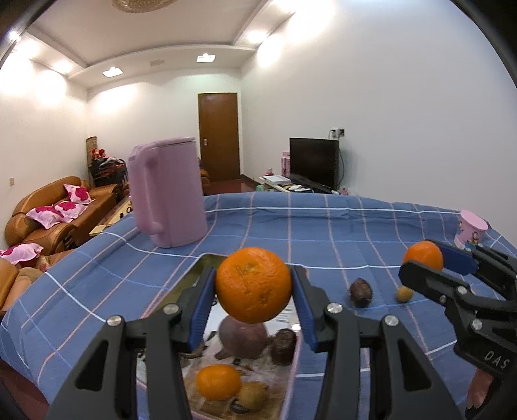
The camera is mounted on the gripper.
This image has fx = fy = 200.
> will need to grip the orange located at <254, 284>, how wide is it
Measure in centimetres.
4.4 centimetres
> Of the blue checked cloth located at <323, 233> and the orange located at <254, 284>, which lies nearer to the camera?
The orange
